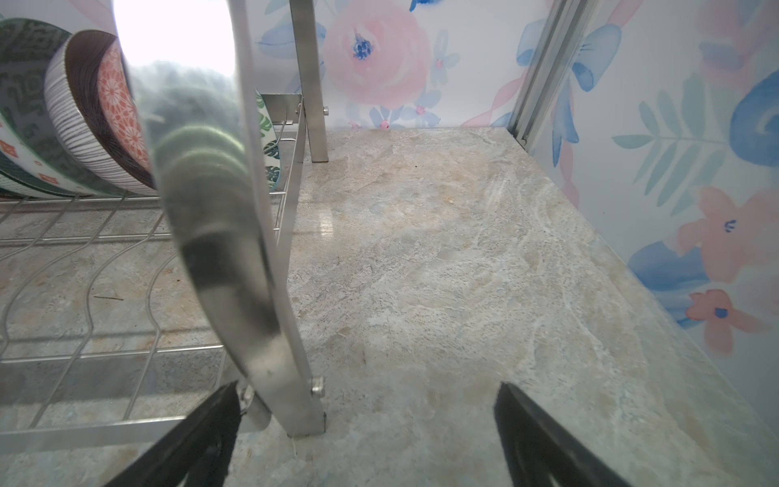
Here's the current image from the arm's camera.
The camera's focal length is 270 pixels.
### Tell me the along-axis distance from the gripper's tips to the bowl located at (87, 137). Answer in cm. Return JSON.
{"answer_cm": 12}

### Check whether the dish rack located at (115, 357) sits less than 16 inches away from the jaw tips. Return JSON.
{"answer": true}

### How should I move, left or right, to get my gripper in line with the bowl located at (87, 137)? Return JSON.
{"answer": "left"}

